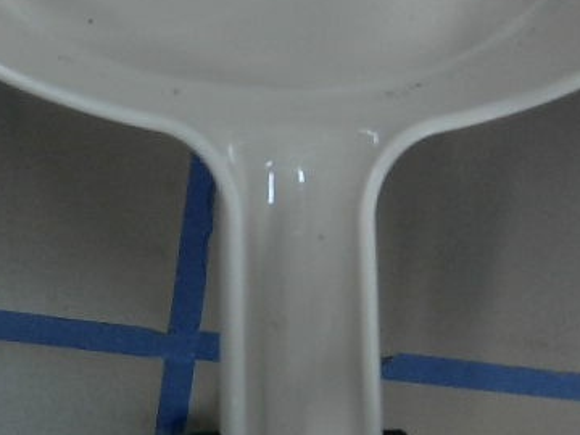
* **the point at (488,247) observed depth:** 24.5 centimetres
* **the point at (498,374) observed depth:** 25.3 centimetres
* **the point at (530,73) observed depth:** 18.2 centimetres
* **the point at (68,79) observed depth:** 18.9 centimetres
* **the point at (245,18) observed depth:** 21.4 centimetres
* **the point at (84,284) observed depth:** 23.2 centimetres
